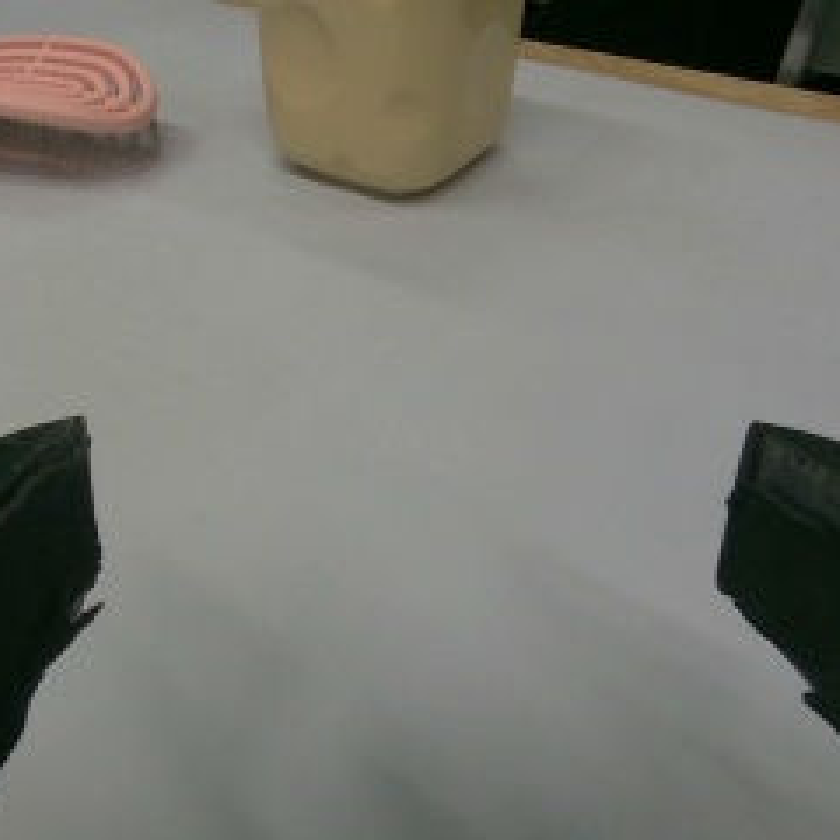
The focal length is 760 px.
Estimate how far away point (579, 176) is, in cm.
31.0
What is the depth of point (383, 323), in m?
0.240
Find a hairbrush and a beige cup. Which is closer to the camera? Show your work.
Hairbrush: pixel (40, 99), depth ≈ 30.8 cm
Beige cup: pixel (386, 68), depth ≈ 26.1 cm
Comparison: 26.1 < 30.8
Answer: beige cup
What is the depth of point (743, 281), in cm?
24.9
